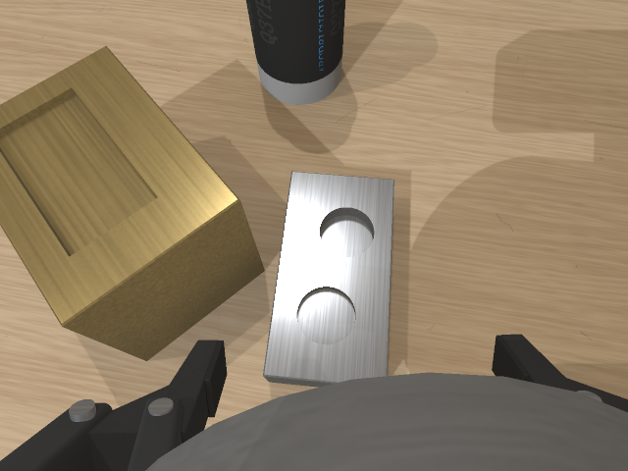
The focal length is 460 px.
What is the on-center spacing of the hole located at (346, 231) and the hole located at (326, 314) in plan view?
0.034 m.

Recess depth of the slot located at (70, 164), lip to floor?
0.003 m.

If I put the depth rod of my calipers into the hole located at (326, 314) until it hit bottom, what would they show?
0.003 m.

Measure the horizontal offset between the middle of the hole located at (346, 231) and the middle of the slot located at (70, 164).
0.087 m.

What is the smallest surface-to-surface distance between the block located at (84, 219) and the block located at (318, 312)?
0.008 m.

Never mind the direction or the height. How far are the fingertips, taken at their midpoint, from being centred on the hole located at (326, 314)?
0.022 m.

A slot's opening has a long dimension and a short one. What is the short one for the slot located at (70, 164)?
0.029 m.

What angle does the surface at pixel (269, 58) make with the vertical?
0 degrees.

